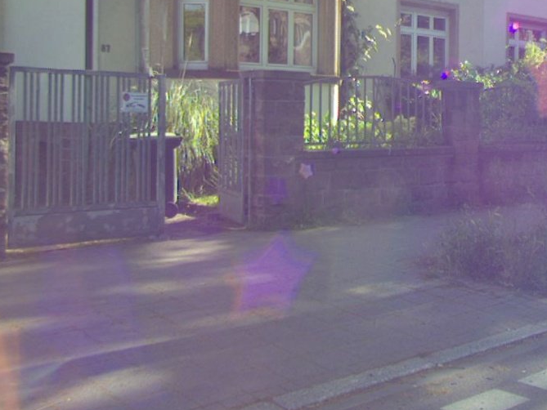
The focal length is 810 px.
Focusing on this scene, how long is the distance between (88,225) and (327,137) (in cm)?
416

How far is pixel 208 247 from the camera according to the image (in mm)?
8122

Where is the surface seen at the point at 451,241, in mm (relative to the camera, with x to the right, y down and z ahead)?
(1743, 344, 7855)

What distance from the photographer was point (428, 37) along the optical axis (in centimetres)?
1878

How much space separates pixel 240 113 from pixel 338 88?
589cm

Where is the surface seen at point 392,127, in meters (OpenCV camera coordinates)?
(1.64, -1.02, 11.08)

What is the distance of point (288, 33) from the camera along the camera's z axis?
1785cm

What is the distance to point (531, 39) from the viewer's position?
18.0 meters

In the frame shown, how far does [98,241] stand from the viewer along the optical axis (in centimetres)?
850

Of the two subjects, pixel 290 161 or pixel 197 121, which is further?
pixel 197 121

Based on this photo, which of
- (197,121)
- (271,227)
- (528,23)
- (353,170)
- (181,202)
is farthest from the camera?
(528,23)

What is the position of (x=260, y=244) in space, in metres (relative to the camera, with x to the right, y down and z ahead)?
(-0.12, 0.38, 8.44)

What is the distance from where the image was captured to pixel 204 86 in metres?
13.5

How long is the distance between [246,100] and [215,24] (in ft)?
13.9

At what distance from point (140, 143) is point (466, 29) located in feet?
35.5

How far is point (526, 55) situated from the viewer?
18.0 meters

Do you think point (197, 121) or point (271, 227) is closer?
point (271, 227)

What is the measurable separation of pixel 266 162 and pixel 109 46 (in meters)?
5.21

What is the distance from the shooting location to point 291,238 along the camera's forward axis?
345 inches

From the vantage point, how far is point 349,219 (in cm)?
1000

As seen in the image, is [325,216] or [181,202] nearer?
[325,216]

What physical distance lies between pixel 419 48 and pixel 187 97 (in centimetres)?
992

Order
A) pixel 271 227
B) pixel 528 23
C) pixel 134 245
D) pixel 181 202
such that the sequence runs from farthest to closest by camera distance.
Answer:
pixel 528 23
pixel 181 202
pixel 271 227
pixel 134 245
